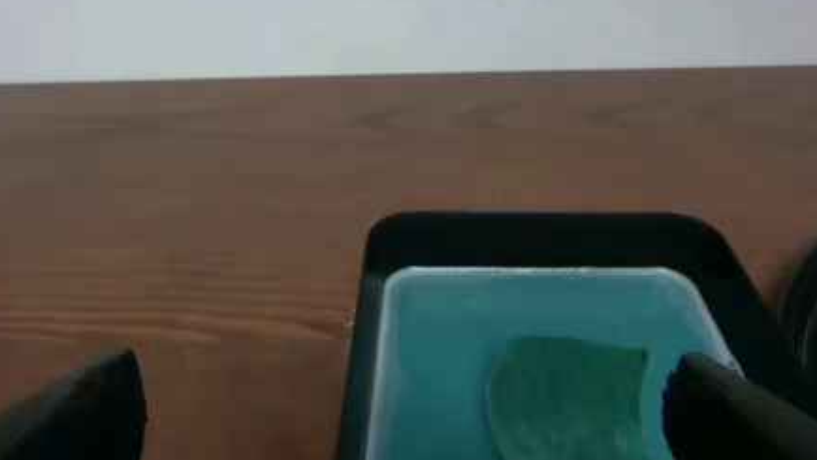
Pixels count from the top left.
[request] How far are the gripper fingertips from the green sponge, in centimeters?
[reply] 18.2cm
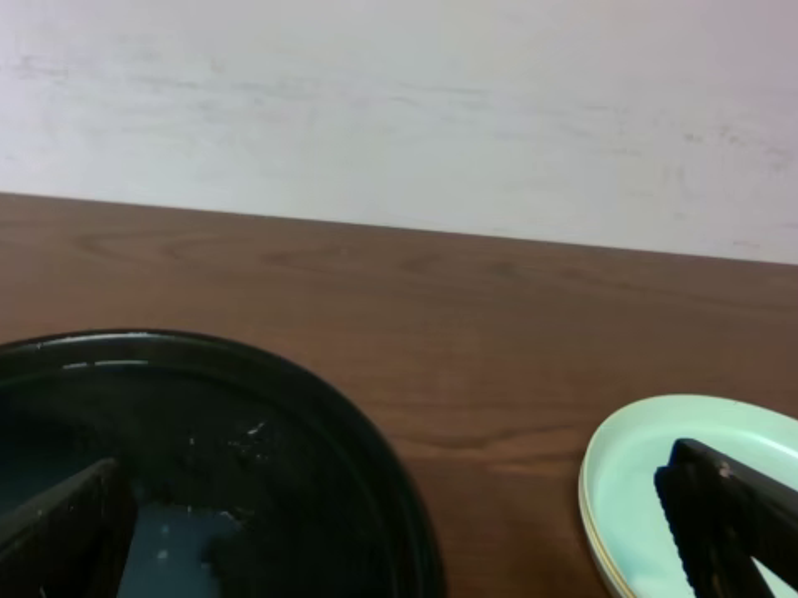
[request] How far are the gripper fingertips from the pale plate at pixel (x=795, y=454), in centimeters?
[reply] 33.3cm
